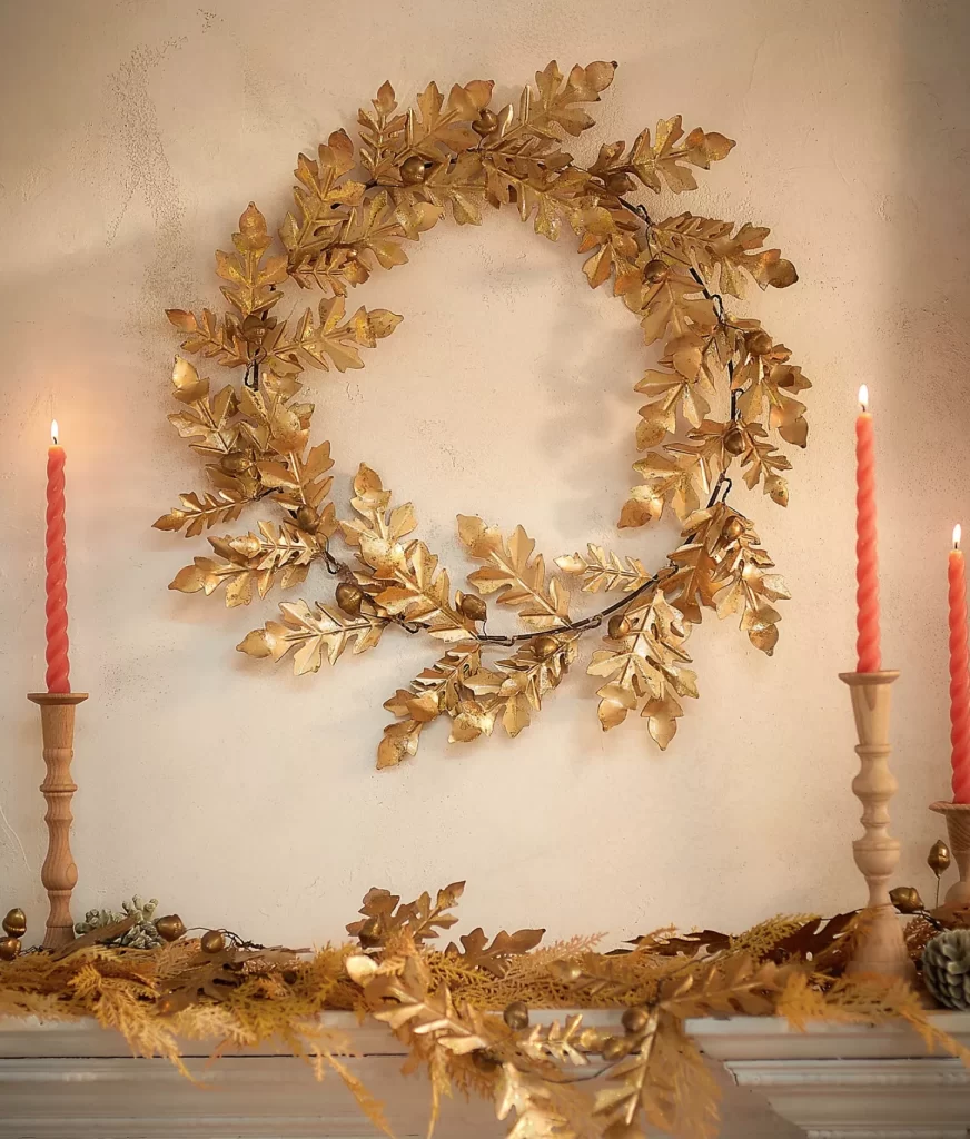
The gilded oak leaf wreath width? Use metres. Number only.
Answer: 0.52
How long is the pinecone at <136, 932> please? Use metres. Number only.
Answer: 0.06
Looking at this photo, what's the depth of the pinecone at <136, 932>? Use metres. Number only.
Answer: 1.30
